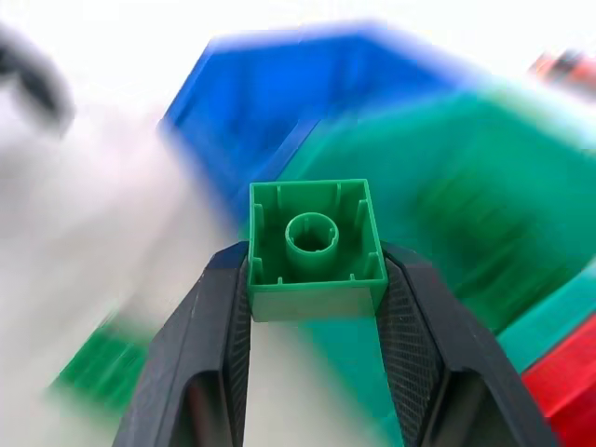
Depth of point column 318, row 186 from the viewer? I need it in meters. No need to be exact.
About 0.10 meters.
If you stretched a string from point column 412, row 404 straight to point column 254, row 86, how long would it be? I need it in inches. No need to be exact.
About 10 inches.
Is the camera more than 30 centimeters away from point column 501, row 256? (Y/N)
N.
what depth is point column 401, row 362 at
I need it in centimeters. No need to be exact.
About 7 centimeters.
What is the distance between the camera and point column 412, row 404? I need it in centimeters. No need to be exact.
About 7 centimeters.
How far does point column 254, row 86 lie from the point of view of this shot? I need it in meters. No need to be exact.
About 0.28 meters.
